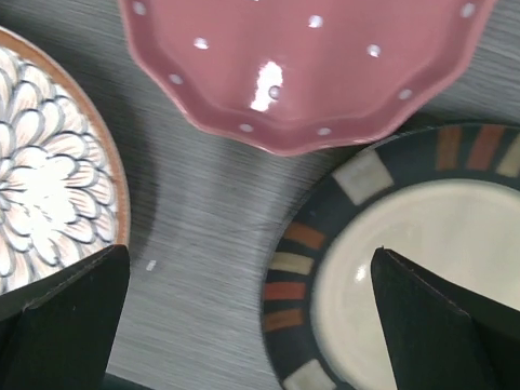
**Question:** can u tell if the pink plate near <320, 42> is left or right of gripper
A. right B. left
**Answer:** A

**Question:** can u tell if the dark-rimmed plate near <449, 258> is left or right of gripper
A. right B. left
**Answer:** A

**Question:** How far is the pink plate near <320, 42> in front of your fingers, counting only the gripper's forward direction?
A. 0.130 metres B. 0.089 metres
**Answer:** A

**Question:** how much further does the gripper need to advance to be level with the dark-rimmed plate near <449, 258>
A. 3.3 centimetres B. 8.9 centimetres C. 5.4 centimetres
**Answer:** C

